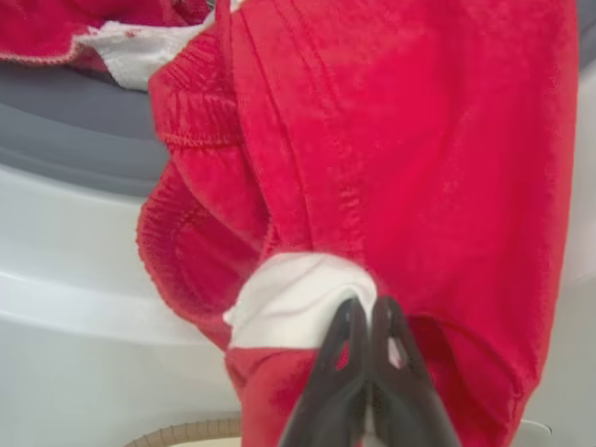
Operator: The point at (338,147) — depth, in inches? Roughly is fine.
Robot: It's 5 inches away.
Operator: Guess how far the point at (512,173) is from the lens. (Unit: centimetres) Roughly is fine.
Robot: The point at (512,173) sits about 12 centimetres away.
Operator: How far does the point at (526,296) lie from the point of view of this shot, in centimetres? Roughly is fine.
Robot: Looks like 12 centimetres.
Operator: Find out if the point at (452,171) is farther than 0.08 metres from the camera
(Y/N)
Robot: Y
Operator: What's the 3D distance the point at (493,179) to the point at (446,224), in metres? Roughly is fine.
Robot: My estimate is 0.02 metres.
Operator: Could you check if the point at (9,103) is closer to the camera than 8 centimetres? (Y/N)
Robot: N
